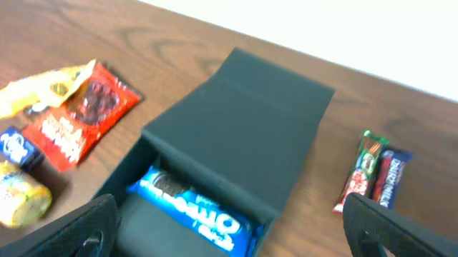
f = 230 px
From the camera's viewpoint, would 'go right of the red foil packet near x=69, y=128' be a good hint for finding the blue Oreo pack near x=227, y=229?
Yes.
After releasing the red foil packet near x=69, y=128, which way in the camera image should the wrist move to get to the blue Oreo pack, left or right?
Right.
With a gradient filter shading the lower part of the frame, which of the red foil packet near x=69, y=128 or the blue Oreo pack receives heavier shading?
The blue Oreo pack.
